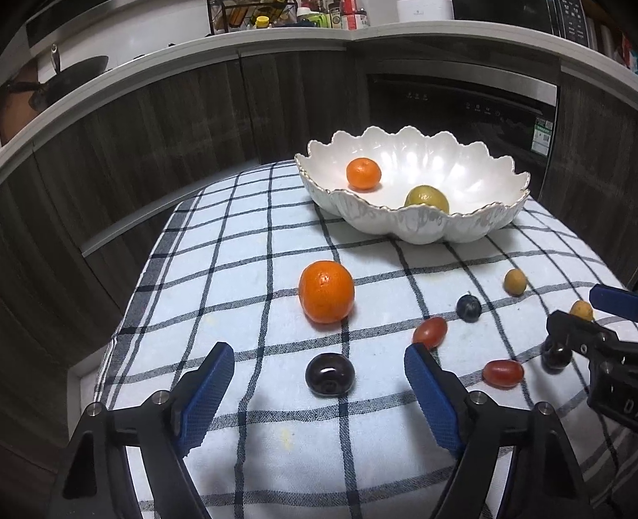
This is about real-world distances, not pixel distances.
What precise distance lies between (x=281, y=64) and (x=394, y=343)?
2.468 feet

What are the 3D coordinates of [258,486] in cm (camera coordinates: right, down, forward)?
(-3.3, 12.2, 9.7)

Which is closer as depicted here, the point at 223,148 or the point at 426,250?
the point at 426,250

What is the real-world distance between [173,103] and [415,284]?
0.663m

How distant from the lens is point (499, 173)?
27.4 centimetres

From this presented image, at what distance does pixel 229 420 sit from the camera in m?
0.129

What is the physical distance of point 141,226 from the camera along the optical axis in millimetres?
581

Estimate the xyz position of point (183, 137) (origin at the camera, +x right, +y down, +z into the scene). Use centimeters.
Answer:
(-34.5, -31.9, 54.7)

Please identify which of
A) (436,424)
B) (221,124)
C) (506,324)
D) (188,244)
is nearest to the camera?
(436,424)

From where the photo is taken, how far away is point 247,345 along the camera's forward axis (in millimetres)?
176

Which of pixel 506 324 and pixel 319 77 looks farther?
pixel 319 77

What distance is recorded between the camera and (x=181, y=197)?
619 millimetres

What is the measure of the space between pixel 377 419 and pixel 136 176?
2.315 feet

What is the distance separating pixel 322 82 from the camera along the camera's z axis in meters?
0.672

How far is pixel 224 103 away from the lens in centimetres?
55.9

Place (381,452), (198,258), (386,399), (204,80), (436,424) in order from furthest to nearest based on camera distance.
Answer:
(204,80)
(198,258)
(386,399)
(381,452)
(436,424)

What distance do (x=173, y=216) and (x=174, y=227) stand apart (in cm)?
3.5

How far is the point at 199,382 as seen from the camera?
0.246ft

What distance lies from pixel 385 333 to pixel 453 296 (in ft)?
0.231

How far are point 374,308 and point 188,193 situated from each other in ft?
2.072

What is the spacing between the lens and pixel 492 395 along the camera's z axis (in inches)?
4.74

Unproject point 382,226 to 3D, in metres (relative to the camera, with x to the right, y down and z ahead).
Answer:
(0.054, -0.028, 0.214)

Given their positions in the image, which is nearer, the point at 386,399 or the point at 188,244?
the point at 386,399
